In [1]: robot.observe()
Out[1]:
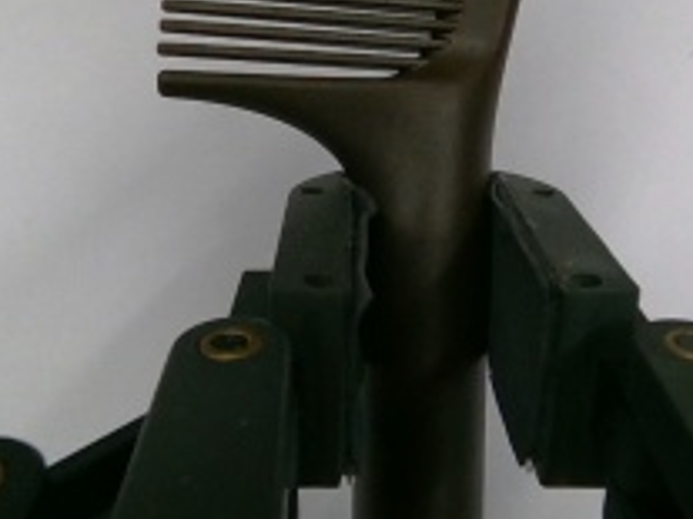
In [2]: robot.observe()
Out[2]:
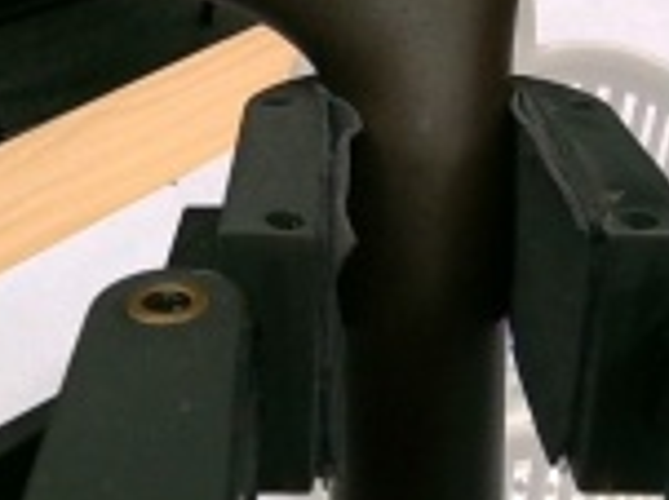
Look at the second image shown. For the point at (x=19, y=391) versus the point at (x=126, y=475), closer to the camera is the point at (x=126, y=475).
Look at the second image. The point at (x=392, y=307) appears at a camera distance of 10.1 centimetres.
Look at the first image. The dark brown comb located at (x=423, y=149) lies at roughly 9.2 centimetres from the camera.
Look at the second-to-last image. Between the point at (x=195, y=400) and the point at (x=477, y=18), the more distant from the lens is the point at (x=477, y=18).
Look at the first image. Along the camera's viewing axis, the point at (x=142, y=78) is 16.4 centimetres out.
